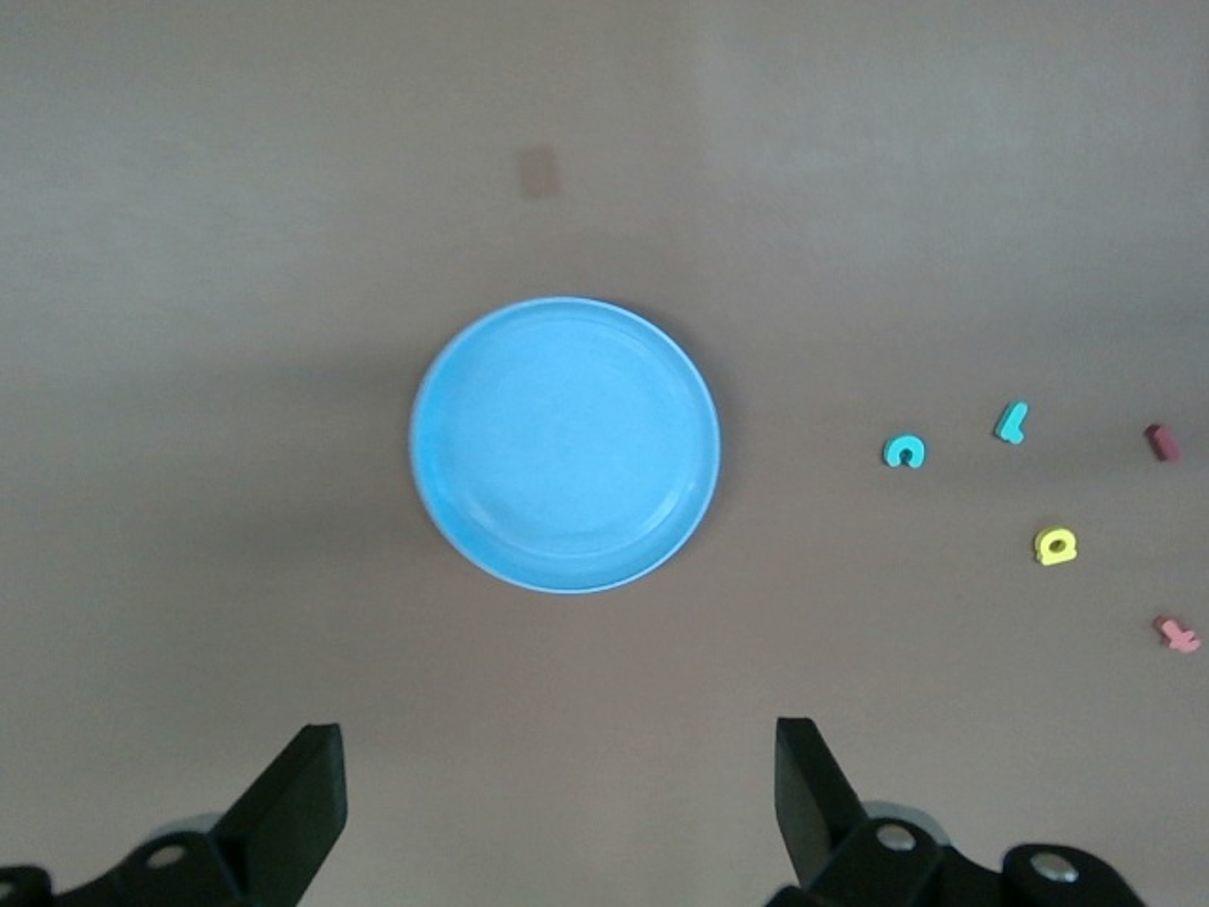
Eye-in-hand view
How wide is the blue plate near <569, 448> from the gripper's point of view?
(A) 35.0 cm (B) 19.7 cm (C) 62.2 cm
(B) 19.7 cm
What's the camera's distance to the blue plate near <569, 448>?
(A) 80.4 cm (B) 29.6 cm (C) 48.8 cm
(C) 48.8 cm
